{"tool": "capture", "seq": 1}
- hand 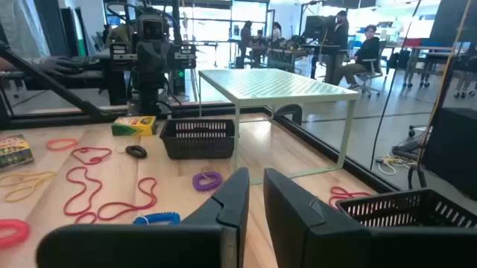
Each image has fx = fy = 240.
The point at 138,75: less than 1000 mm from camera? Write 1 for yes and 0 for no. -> 1
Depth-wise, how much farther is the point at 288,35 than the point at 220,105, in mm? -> 3218 mm
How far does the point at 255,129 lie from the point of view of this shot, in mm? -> 668 mm
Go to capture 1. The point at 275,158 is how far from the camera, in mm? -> 514 mm
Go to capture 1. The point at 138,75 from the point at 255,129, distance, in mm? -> 348 mm
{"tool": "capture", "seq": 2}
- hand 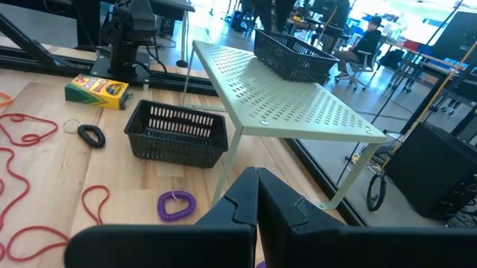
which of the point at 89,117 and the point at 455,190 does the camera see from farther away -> the point at 455,190
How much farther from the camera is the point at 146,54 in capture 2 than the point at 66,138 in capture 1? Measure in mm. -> 87 mm
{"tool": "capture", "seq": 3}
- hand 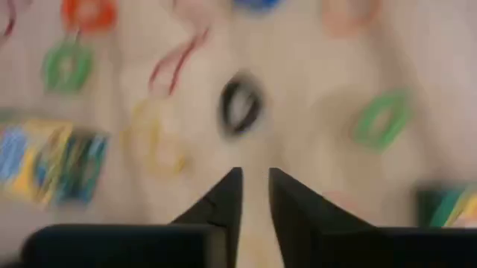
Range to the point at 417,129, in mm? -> 216 mm
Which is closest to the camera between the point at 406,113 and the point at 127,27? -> the point at 406,113
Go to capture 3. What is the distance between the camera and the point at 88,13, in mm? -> 256 mm
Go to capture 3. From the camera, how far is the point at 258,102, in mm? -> 230 mm
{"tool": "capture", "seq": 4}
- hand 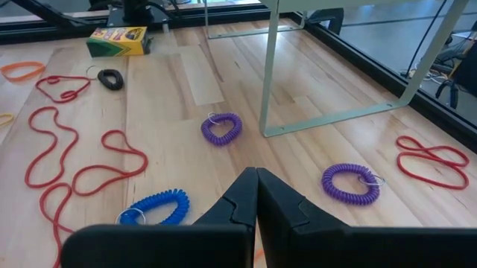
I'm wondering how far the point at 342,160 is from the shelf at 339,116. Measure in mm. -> 83 mm
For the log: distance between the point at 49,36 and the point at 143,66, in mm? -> 249 mm
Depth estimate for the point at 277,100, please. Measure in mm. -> 349 mm
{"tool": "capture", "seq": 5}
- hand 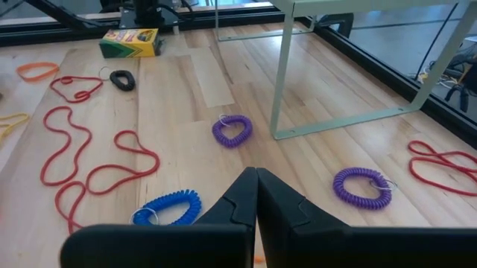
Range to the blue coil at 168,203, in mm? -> 221 mm
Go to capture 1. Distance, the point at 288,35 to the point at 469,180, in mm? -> 3139 mm
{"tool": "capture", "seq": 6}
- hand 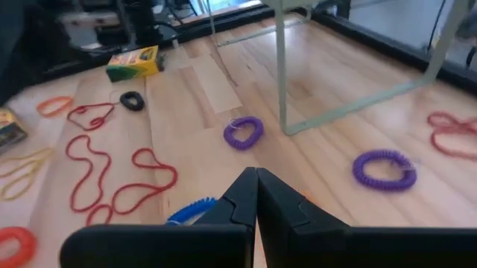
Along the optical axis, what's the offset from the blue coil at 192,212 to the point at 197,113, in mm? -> 124 mm
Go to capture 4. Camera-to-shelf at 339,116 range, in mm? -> 326 mm
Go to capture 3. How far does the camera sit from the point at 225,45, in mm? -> 240 mm
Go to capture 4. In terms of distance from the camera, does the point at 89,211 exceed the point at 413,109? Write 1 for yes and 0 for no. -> 0
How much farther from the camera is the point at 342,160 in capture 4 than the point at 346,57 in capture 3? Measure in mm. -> 39 mm
